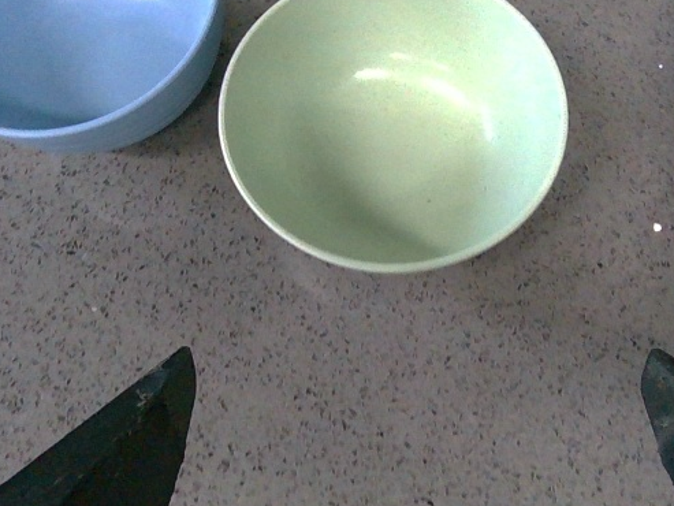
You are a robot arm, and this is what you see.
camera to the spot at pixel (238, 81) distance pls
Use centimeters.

21.8 cm

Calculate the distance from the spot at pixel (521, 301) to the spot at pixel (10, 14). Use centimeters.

28.1 cm

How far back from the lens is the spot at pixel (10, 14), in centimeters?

27.0 cm

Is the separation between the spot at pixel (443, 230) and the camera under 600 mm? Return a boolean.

true

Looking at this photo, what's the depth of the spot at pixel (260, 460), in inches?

9.0 in

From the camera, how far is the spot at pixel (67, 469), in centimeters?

6.9 cm

